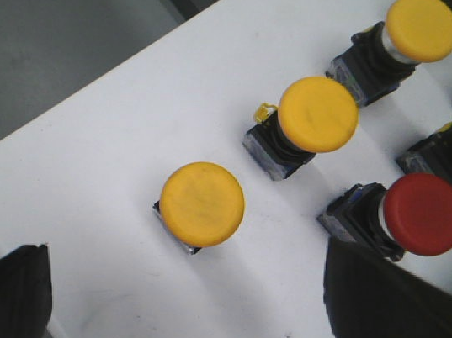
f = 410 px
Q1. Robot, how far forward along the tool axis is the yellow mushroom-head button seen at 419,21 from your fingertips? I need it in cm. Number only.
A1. 12.7

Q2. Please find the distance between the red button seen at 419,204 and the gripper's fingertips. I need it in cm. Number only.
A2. 13.3

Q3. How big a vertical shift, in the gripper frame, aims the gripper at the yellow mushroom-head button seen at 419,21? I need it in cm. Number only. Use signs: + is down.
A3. -7.1

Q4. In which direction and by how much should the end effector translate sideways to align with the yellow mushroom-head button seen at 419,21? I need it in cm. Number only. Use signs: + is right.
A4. 12.0

